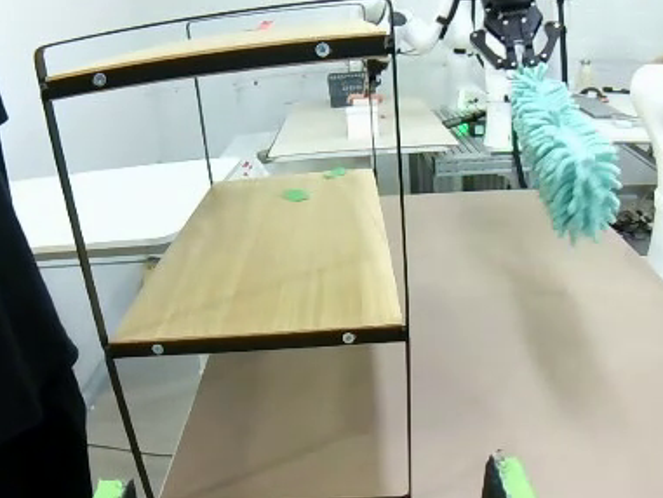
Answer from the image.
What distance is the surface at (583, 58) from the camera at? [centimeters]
335.8 cm.
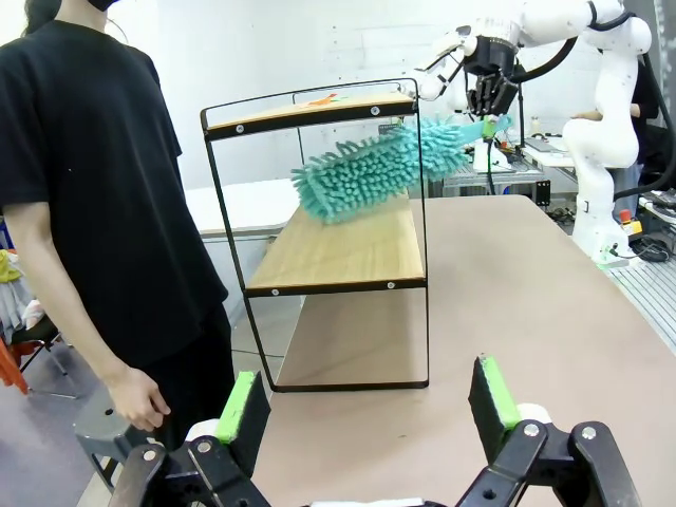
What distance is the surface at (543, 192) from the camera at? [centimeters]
188.5 cm.
